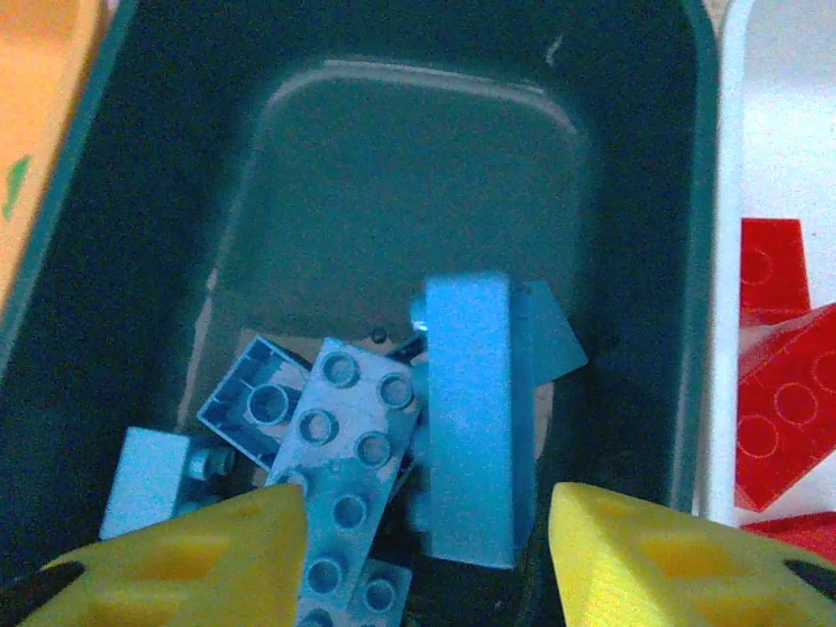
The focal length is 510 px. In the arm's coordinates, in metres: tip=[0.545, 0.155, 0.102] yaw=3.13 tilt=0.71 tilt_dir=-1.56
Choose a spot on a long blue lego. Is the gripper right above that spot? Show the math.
Long blue lego: pixel (470, 418)
Where the gripper would land: (429, 499)
Error right in the image ~ 0.009 m
Error up in the image ~ 0.017 m
Image right, in the arm's axes = (cos(yaw), sin(yaw)) = (cos(3.13), sin(3.13)) = (-1.000, 0.012)
Image up, in the arm's axes = (-sin(yaw), cos(yaw)) = (-0.012, -1.000)
Move = error right * image right + error up * image up = 0.009 * (-1.000, 0.012) + 0.017 * (-0.012, -1.000) = (-0.009, -0.017) m
Goal = tip + move = (0.545, 0.155) + (-0.009, -0.017) = (0.536, 0.138) m
Length of the move = sqrt((-0.009)**2 + (-0.017)**2) = 0.019 m
Lined up (within 0.02 m)? 0.019 < 0.02, so yes
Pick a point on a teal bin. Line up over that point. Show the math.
Teal bin: pixel (170, 157)
Where the gripper would land: (429, 499)
Error right in the image ~ -0.084 m
Error up in the image ~ 0.104 m
Image right, in the arm's axes = (cos(yaw), sin(yaw)) = (cos(3.13), sin(3.13)) = (-1.000, 0.012)
Image up, in the arm's axes = (-sin(yaw), cos(yaw)) = (-0.012, -1.000)
Move = error right * image right + error up * image up = -0.084 * (-1.000, 0.012) + 0.104 * (-0.012, -1.000) = (0.083, -0.105) m
Goal = tip + move = (0.545, 0.155) + (0.083, -0.105) = (0.628, 0.050) m
Length of the move = sqrt(0.083**2 + (-0.105)**2) = 0.134 m
Lined up to begin with (within 0.02 m)? 0.134 >= 0.02, so no
